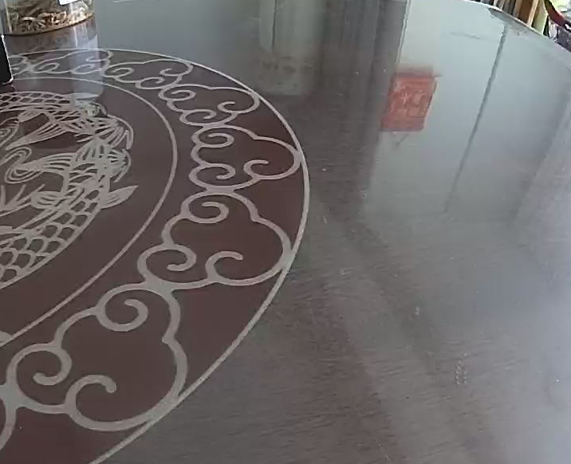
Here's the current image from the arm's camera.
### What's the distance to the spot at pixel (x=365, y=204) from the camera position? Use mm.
Approximately 195 mm.

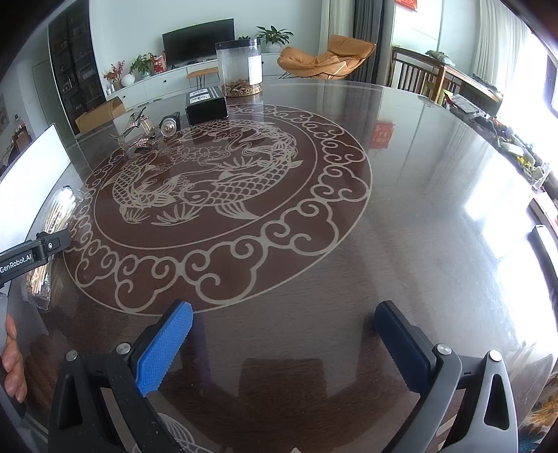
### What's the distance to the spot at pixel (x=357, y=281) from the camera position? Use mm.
Approximately 119 mm.

